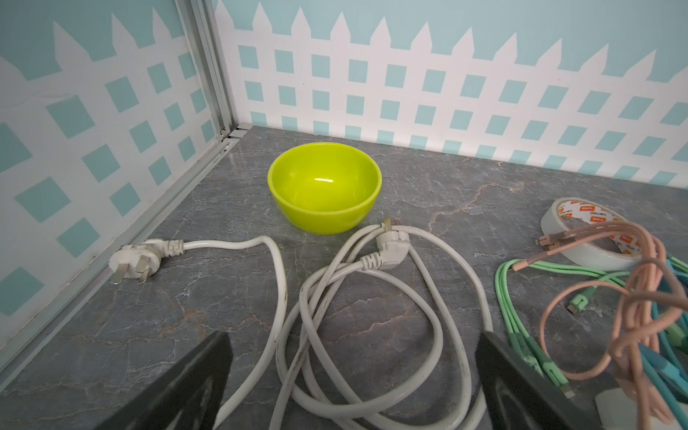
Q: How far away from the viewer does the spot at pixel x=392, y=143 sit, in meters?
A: 0.438
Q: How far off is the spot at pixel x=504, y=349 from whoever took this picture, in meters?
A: 0.081
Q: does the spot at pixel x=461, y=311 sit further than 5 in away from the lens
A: yes
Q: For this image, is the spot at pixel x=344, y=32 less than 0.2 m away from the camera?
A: no
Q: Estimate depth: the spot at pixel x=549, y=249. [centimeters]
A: 27.0
